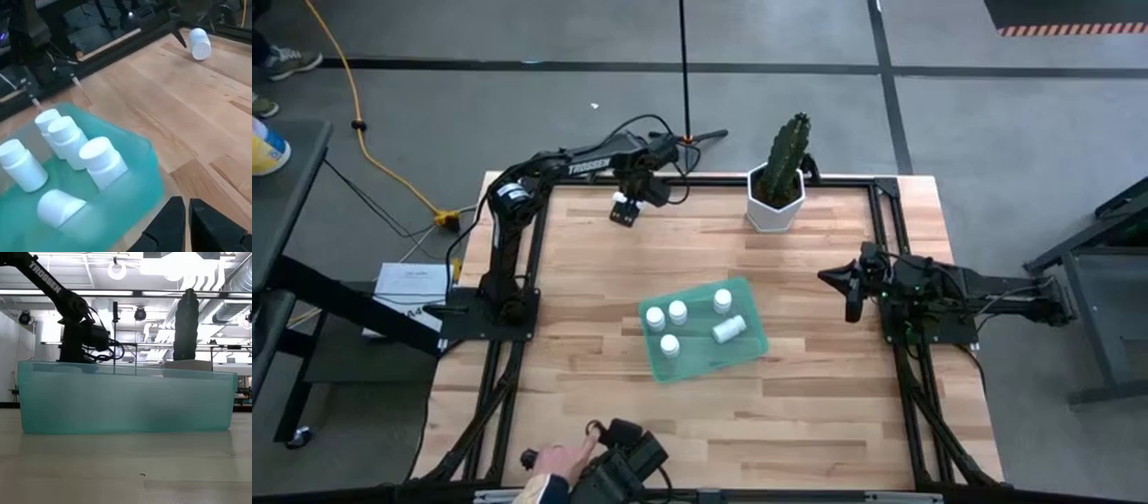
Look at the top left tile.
Tell me how far it is between the lone bottle located at [198, 43] and the basket located at [140, 167]. A rough figure will do. Reply in plain English.
About 368 millimeters apart.
I'd like the real length of the lone bottle located at [198, 43], please. A rough figure will do. Reply in plain English.
Around 68 millimeters long.
Would you mind estimating how wide the lone bottle located at [198, 43] is? A rough figure will do. Reply in plain English.
About 40 millimeters across.
What's the camera depth reading for the basket located at [140, 167]? A rough figure will do. Reply in plain English.
It's about 265 millimeters away.
Along the viewing direction, how far away is the lone bottle located at [198, 43]? A rough figure will do. Reply in plain English.
The lone bottle located at [198, 43] sits about 539 millimeters away.
